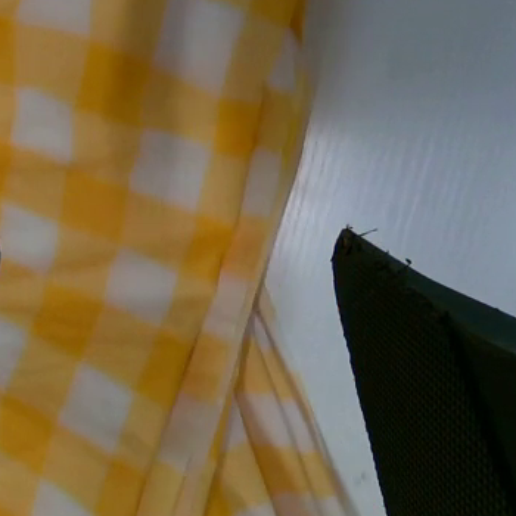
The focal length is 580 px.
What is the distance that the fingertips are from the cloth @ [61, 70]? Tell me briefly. Distance from the fingertips to the cloth @ [61, 70]: 3.2 inches.
